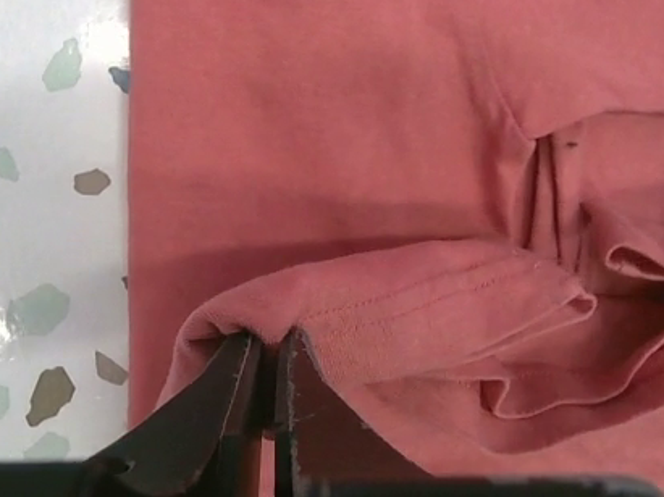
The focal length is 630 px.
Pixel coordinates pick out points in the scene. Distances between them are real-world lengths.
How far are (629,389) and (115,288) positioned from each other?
18.0 centimetres

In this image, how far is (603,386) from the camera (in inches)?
8.98

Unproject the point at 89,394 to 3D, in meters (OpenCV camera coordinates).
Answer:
(-0.077, 0.046, 0.197)

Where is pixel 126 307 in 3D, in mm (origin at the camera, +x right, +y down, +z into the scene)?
(-64, 18, 195)

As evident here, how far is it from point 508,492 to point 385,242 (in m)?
0.179

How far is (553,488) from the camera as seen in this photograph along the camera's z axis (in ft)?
0.109

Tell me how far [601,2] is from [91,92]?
0.172 metres

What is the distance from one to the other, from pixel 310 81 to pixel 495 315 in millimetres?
90

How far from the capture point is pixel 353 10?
0.627ft

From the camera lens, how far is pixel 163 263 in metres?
0.192

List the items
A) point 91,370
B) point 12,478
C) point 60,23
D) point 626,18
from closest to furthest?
point 12,478
point 60,23
point 91,370
point 626,18

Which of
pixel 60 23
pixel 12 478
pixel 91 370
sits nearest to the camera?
pixel 12 478

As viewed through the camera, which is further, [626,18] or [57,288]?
[626,18]

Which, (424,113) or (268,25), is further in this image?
(424,113)

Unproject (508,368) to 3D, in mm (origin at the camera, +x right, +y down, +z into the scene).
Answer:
(61, 42, 222)

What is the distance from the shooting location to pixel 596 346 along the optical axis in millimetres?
234

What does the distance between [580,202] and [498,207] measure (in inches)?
1.29

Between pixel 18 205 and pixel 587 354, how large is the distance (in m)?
0.199

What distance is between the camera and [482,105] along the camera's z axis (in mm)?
208

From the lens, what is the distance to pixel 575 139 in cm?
21.9

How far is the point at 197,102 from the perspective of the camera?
0.185 metres

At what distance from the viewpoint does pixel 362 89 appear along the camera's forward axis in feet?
0.649

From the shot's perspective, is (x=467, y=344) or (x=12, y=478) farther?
(x=467, y=344)
